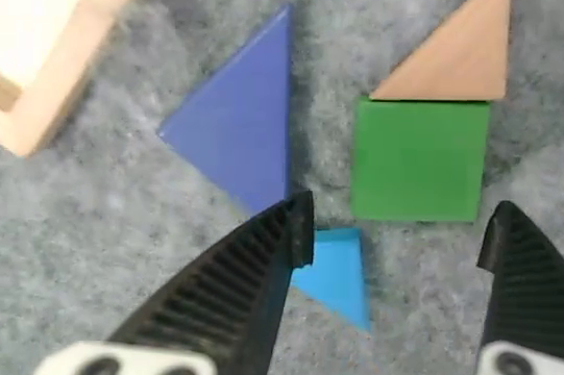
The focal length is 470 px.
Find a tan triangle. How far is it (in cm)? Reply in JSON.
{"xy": [464, 50], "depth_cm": 12.1}
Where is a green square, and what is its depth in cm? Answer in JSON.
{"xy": [420, 159], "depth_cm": 12.9}
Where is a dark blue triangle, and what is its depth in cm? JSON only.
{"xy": [242, 116], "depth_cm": 12.5}
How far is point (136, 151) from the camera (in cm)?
13.6
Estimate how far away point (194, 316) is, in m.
0.085
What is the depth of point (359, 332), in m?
0.160
